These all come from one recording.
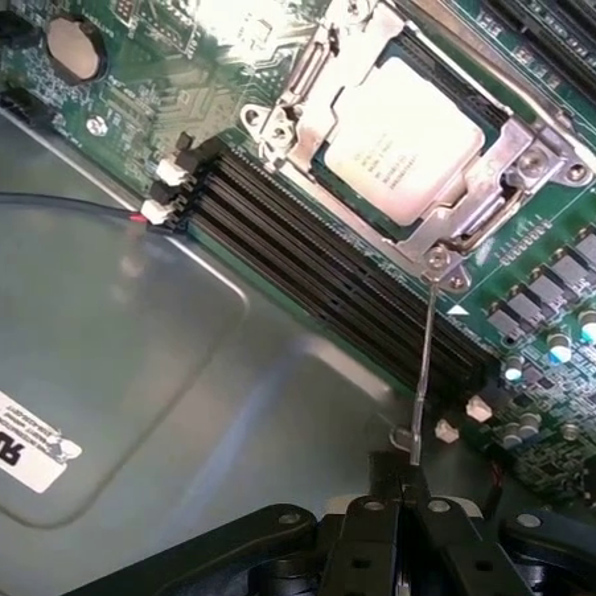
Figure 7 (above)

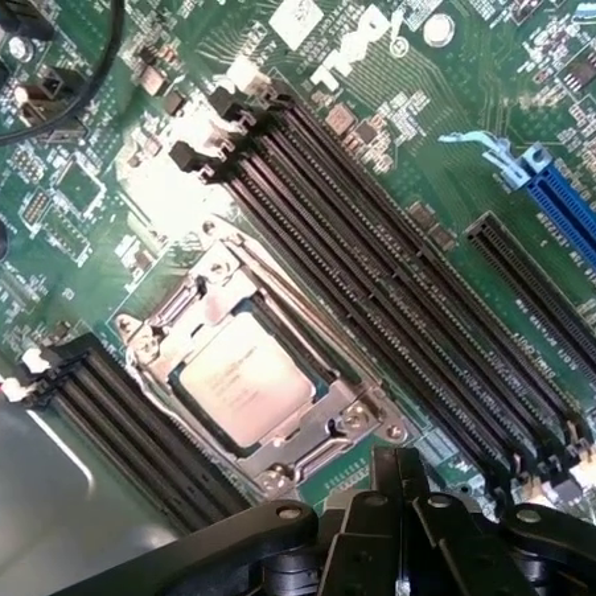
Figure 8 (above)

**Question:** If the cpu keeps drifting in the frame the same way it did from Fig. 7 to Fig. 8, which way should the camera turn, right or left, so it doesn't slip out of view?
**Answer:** left

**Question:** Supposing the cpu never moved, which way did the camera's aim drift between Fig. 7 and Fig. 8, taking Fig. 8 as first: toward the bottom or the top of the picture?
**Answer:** the bottom

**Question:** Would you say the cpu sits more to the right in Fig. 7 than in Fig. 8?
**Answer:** yes

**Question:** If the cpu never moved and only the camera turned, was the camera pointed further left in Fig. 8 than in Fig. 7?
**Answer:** no

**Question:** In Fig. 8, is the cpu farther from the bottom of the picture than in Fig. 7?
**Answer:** no

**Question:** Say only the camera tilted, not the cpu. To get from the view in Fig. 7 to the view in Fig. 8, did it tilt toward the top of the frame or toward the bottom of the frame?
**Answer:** toward the top of the frame

